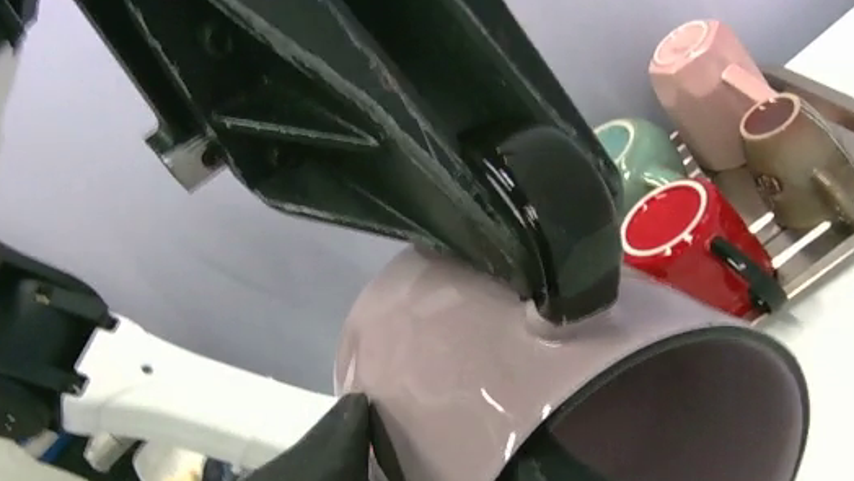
Between the handle at pixel (768, 294) and the teal mug at pixel (649, 162), which is further from where the shot was taken?
the teal mug
Before I go further, how long is the brown mug at pixel (804, 172)?
9.9 cm
Measure the handle at pixel (768, 294) to the red mug at pixel (685, 237), straight line.
6.7 cm
